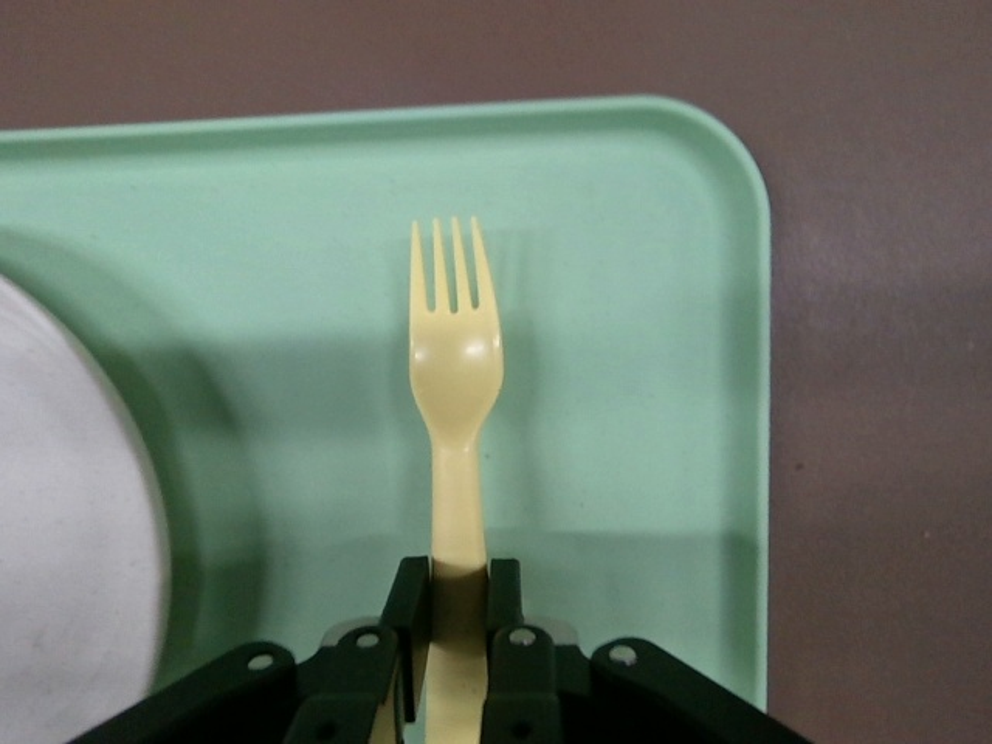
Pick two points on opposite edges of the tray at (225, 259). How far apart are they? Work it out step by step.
True span ≈ 14.2 cm
Edges: (384, 112), (384, 597)
Apparent span = 597 − 112 = 485 px
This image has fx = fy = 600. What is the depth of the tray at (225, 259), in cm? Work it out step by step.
Depth = focal length × true span / apparent span = 600 × 14.2 / 485 = 17.6 cm
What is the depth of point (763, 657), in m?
0.167
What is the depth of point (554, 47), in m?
0.170
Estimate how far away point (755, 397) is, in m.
0.167
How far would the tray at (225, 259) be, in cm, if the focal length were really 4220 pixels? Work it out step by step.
Depth = focal length × true span / apparent span = 4220 × 14.2 / 485 = 123.6 cm
